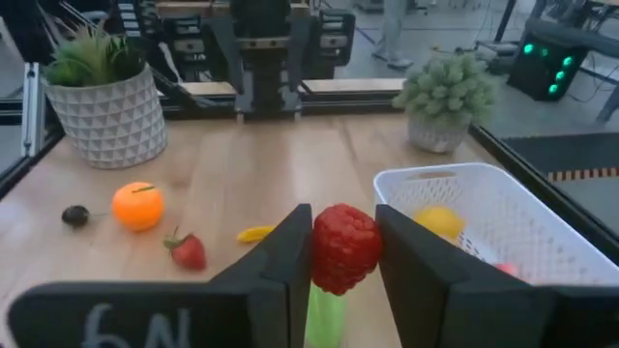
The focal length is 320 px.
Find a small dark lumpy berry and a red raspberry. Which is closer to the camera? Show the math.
Small dark lumpy berry: at (75, 214), depth ≈ 35.8 cm
Red raspberry: at (346, 242), depth ≈ 9.1 cm
Comparison: 9.1 < 35.8
Answer: red raspberry
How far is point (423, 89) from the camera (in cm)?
46.7
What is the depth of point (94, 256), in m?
0.333
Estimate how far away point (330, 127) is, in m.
0.582
